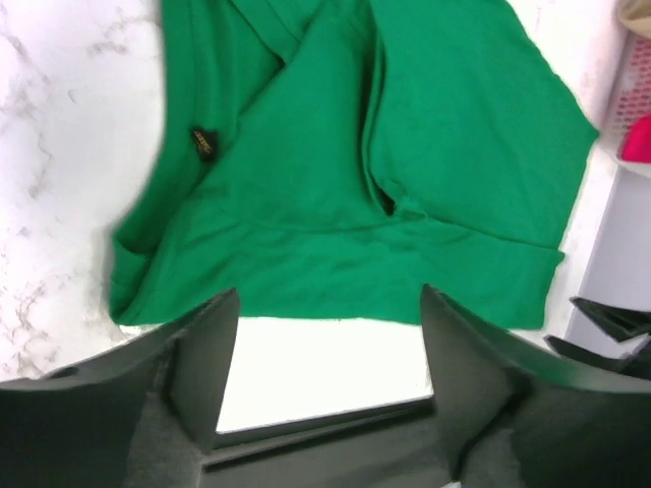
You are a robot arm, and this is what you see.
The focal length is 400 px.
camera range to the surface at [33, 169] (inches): 6.9
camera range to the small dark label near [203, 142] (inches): 8.6
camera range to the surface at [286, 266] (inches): 10.7
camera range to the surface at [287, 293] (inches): 11.0
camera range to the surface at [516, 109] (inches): 16.8
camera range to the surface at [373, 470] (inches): 16.0
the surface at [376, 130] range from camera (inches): 11.6
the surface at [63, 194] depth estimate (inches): 7.3
